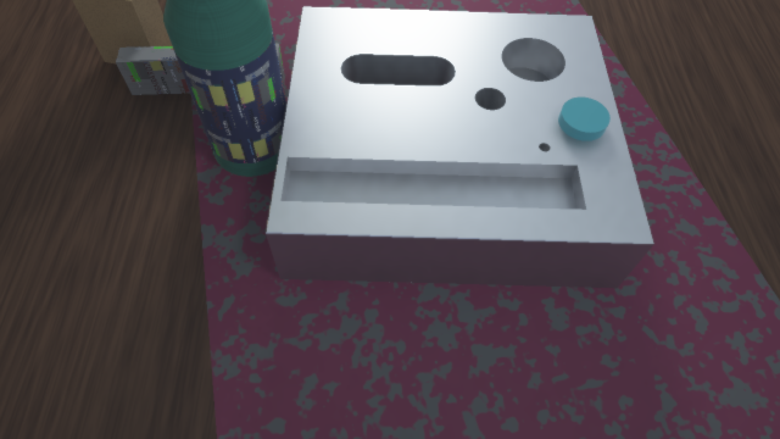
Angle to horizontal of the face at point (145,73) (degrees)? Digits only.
90
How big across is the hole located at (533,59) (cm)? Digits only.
4.5
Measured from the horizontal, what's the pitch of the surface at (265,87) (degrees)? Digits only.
90
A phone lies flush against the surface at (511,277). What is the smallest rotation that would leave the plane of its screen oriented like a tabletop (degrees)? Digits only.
90
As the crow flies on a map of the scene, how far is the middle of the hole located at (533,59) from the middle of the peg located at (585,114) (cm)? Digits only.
6.4
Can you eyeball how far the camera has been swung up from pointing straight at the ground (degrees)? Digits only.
33
